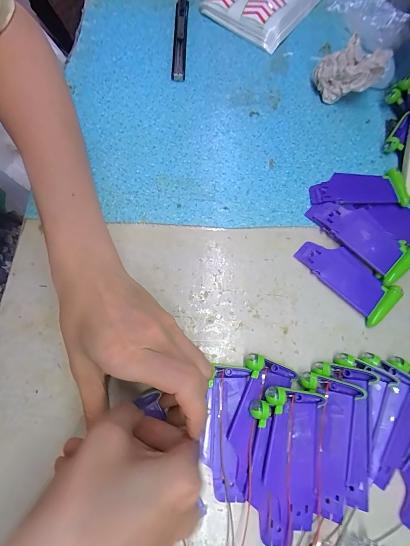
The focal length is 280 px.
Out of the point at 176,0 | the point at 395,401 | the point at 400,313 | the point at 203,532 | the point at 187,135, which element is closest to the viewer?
the point at 203,532

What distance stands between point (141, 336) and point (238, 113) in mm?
259

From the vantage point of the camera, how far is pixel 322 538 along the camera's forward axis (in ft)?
0.629

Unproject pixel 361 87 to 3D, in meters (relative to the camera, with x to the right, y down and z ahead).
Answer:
(0.164, -0.194, 0.294)

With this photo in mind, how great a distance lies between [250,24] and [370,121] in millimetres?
178

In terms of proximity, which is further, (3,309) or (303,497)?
(3,309)

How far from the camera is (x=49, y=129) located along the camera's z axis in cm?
22.4

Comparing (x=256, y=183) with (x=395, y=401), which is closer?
(x=395, y=401)

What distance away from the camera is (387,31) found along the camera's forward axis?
33.3 centimetres

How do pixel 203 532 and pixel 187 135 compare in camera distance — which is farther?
pixel 187 135

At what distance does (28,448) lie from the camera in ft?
0.664

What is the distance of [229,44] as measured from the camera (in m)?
0.330

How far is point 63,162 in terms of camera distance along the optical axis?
0.223m

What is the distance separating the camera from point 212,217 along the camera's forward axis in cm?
26.4

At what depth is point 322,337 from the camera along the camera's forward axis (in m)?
0.239

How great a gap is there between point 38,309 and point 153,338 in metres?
0.119

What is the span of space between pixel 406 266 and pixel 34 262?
323 mm

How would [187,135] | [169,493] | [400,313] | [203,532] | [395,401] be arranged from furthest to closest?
[187,135] → [400,313] → [395,401] → [203,532] → [169,493]

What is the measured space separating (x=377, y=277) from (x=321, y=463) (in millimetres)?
159

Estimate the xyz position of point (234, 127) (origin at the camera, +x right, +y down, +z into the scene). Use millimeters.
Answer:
(32, -154, 298)

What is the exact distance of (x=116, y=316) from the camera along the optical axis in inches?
7.16

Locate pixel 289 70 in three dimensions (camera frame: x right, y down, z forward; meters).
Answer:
(0.098, -0.236, 0.328)

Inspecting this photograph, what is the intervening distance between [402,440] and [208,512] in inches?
6.03
